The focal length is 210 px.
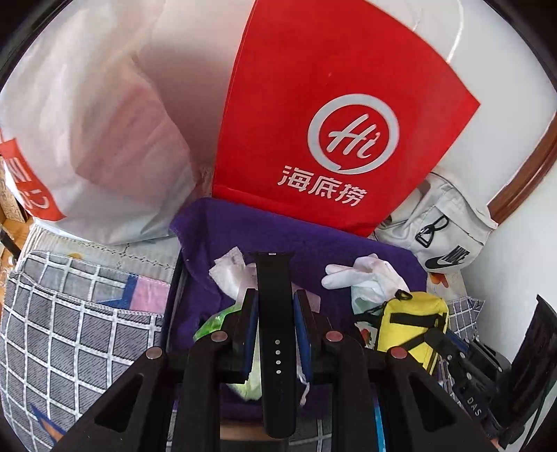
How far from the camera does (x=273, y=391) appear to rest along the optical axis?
0.09 metres

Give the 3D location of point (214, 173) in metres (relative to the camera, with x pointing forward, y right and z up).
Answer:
(0.209, -0.063, 0.071)

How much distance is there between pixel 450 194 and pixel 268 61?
294mm

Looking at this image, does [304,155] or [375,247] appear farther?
[375,247]

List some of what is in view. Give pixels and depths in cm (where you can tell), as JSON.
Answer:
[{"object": "flat black rubber watch strap", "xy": [276, 334], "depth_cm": 11.3}, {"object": "white plastic shopping bag", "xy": [97, 139]}, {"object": "white glove", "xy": [362, 275], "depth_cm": 23.0}]

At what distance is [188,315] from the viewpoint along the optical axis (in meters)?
0.18

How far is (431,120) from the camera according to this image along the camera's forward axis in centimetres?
13.4

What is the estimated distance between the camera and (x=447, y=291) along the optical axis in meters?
0.35

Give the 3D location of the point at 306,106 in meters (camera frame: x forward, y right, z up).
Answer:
(0.142, 0.025, 0.106)

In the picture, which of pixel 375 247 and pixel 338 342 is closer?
pixel 338 342

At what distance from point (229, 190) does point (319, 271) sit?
14.3 cm

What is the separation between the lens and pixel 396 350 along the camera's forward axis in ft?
0.22

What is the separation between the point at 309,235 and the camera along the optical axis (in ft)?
0.84

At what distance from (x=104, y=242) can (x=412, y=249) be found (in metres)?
0.41

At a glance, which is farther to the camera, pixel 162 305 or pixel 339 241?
pixel 339 241

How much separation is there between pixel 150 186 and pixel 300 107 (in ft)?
0.46

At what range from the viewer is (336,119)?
15.0 cm

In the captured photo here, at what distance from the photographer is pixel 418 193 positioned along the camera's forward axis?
257 mm
